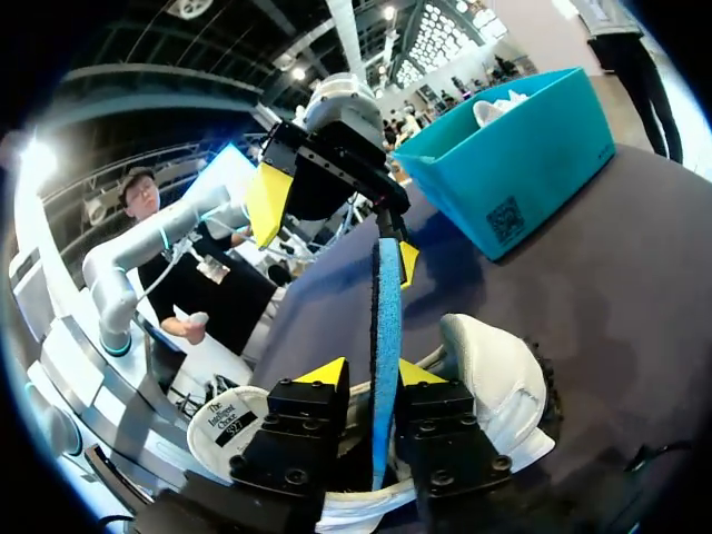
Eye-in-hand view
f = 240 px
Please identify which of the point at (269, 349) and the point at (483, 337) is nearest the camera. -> The point at (483, 337).
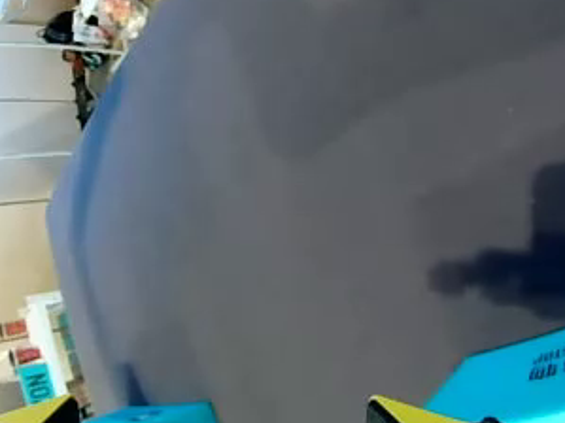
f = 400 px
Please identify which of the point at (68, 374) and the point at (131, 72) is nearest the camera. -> The point at (131, 72).
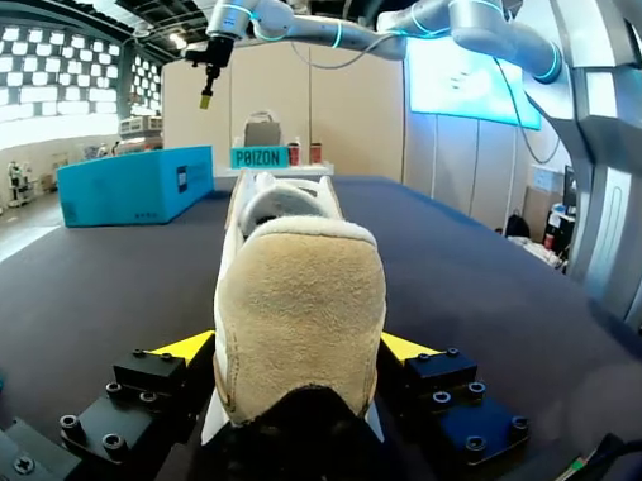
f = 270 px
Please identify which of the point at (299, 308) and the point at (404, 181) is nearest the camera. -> The point at (299, 308).
